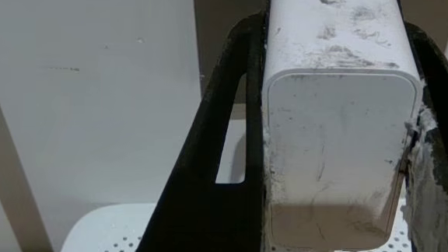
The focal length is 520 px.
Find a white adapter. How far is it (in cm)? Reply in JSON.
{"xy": [341, 77], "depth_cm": 9.3}
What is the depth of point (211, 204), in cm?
7.8
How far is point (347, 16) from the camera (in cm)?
10.7
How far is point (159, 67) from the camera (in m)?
0.18
